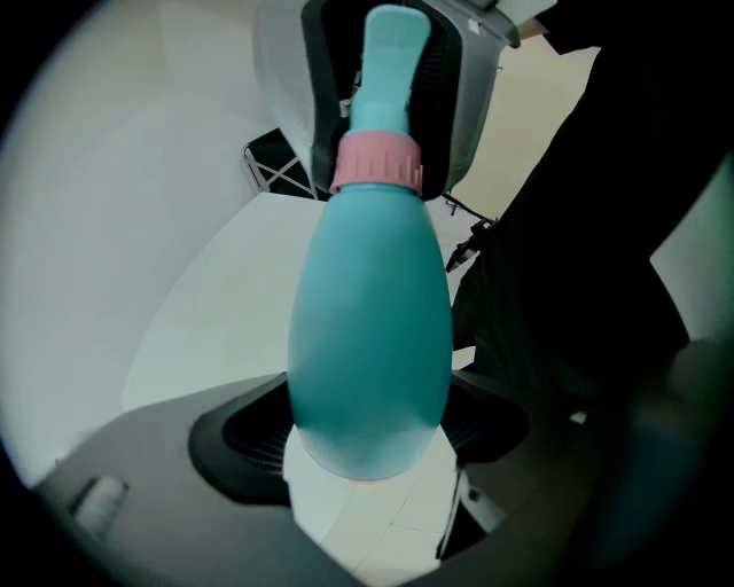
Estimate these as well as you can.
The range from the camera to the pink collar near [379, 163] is 54mm.
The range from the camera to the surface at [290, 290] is 313mm.
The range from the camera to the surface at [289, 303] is 300mm.
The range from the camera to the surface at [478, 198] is 1409mm.
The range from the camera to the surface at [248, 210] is 448mm.
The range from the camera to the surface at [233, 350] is 259mm.
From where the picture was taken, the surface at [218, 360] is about 248mm away.
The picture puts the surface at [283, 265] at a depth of 342mm.
